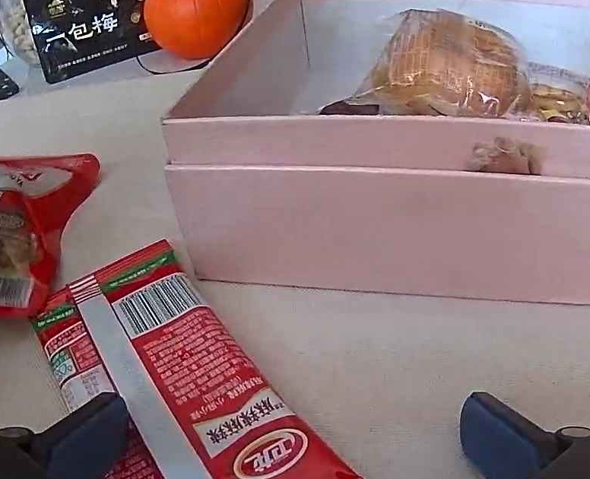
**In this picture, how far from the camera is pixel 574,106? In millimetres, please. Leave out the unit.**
261

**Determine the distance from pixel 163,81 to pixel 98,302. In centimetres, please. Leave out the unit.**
23.3

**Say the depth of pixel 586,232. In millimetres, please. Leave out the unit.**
161

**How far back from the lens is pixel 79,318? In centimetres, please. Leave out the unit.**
19.6

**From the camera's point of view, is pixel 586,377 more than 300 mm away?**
no

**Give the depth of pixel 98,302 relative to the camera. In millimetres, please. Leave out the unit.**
201

